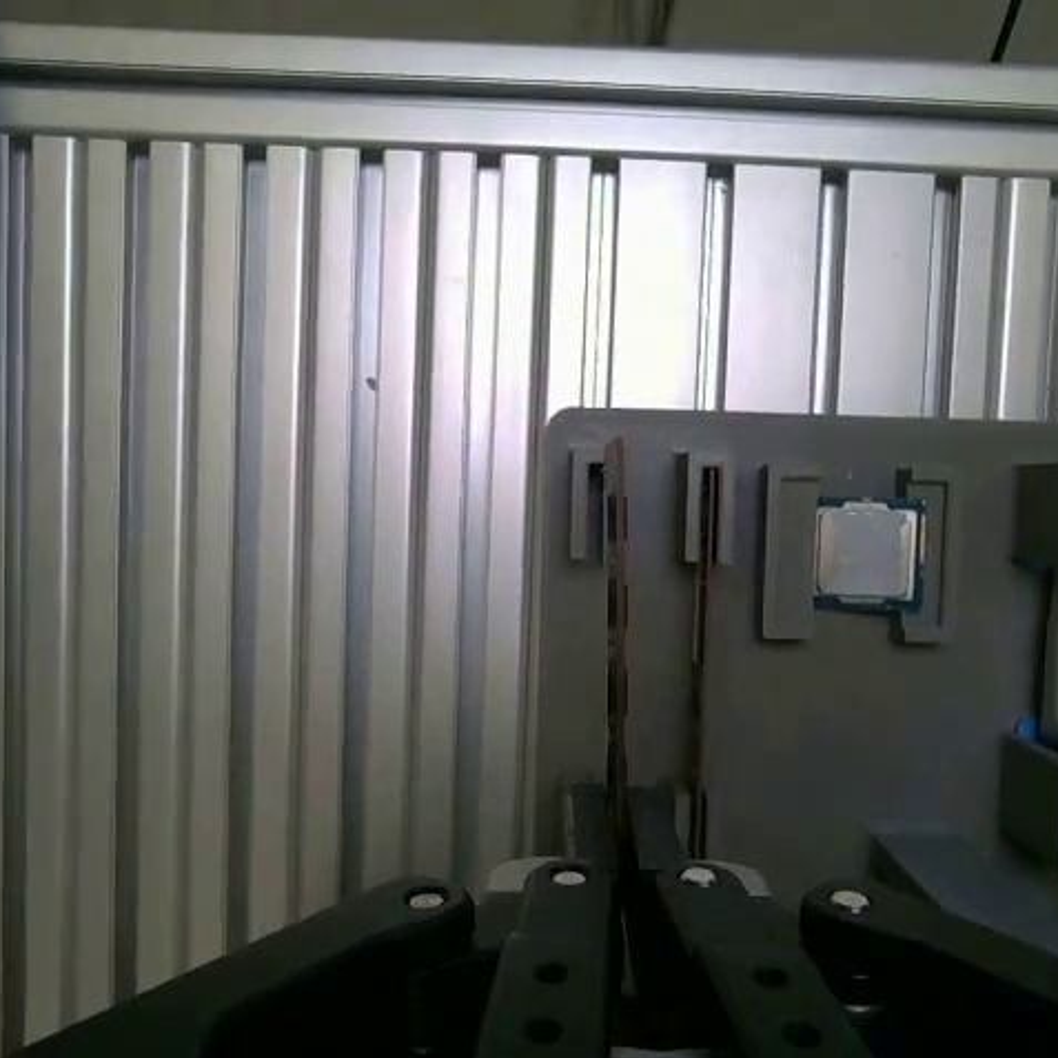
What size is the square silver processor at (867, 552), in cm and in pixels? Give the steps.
Real size ≈ 3.3 cm
Endpoints: (865, 603), (869, 503)
Apparent size = √((869 - 865)² + (603 - 503)²) = 100 px
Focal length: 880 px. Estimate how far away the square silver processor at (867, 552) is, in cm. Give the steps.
Distance = focal length × real size / apparent size = 880 × 3.3 / 100 = 29.0 cm
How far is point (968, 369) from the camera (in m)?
0.299
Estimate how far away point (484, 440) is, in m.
0.300
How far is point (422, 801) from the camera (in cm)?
30.6
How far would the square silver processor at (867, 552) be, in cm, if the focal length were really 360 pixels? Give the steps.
Distance = focal length × real size / apparent size = 360 × 3.3 / 100 = 11.9 cm
